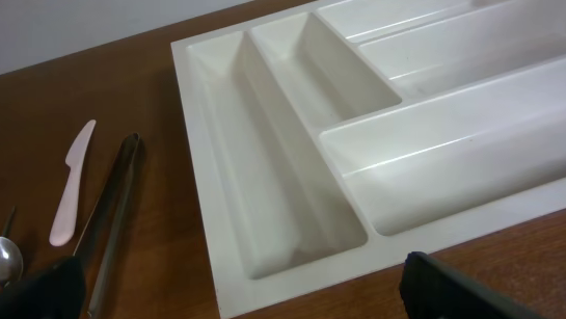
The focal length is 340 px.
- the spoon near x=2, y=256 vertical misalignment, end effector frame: 115mm down
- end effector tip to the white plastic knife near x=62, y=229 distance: 255mm
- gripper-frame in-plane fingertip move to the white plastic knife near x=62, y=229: 159mm left, then 117mm down
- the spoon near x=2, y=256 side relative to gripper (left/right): Left
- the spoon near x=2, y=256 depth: 260mm
